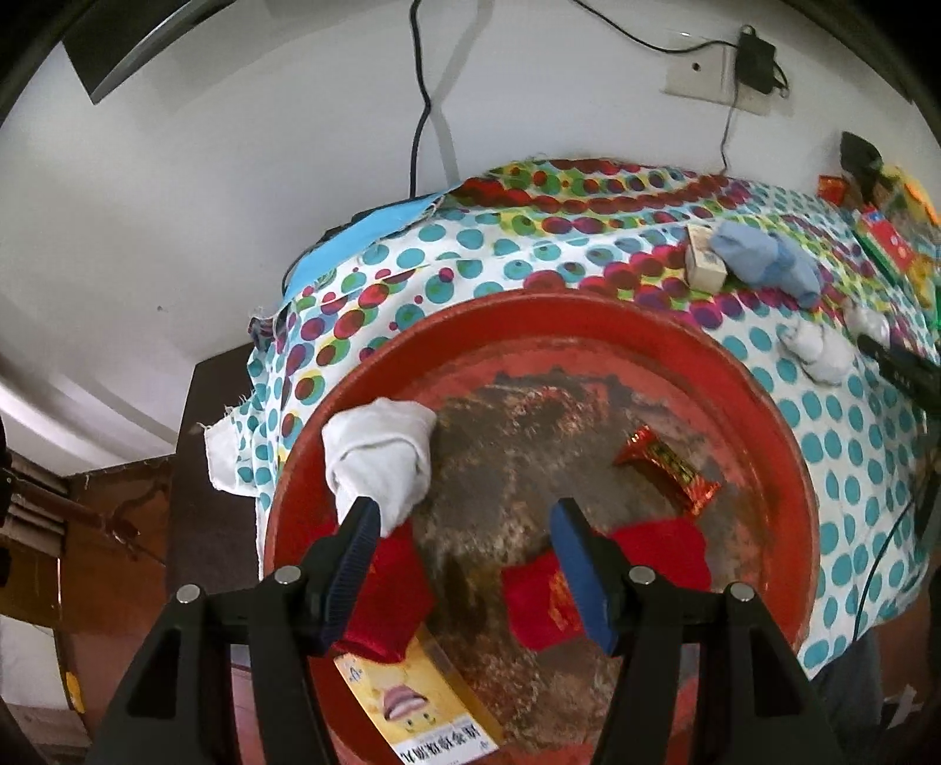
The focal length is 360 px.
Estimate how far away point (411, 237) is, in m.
0.287
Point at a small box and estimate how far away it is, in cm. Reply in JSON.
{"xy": [703, 259], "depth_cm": 22.5}
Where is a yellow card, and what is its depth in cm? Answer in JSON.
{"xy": [424, 707], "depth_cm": 13.1}
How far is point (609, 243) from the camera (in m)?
0.282
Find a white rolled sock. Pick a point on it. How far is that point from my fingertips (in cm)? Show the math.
Where the fingertips would meet: at (464, 499), depth ≈ 13.1 cm
White rolled sock: at (380, 459), depth ≈ 16.4 cm
Forward = object depth − fingertip depth = 16.4 − 13.1 = 3.3 cm
Right of the fingertips ≈ -3.9 cm
Down from the fingertips ≈ -0.9 cm
Straight-line distance = √(forward² + right² + down²) = √(3.3² + (-3.9)² + (-0.9)²) = 5.2 cm
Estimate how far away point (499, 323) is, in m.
0.235
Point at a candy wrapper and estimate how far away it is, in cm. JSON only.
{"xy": [671, 471], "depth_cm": 17.3}
